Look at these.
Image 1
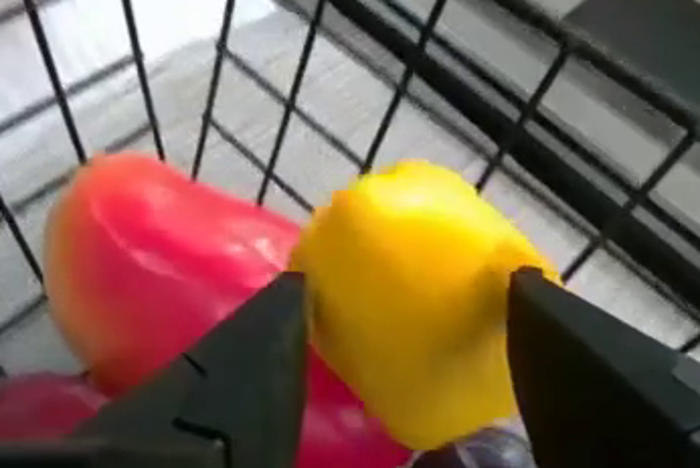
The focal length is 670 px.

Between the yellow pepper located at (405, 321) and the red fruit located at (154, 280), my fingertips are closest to the yellow pepper.
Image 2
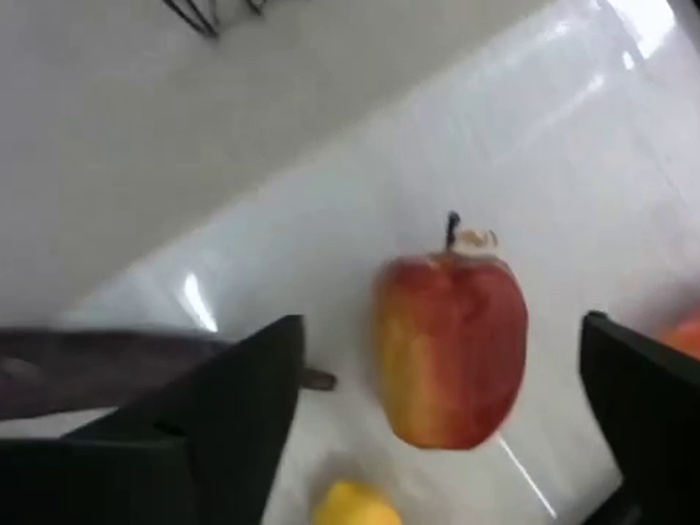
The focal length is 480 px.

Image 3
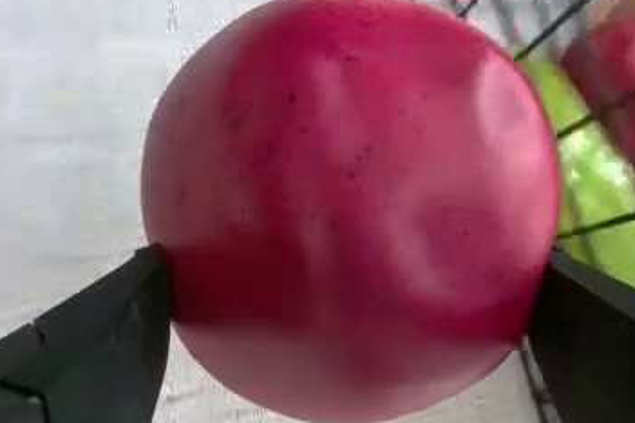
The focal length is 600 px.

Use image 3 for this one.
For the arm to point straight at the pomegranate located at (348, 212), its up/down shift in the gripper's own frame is 2.3 cm up.
